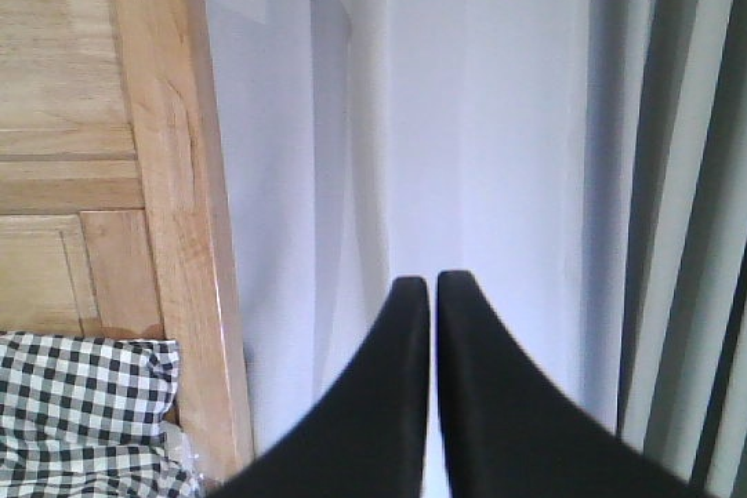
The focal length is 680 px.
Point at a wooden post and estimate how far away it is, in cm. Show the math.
Location: (173, 180)
Edges: (142, 184), (223, 175)
Size in pixels = √((223 - 142)² + (184 - 175)²) = 81 px
Physical size ≈ 7.5 cm
Depth = focal length × physical size / size in pixels = 680 × 7.5 / 81 = 63.0 cm
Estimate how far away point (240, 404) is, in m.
0.774
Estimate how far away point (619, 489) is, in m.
0.061
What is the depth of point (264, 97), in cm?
77.4
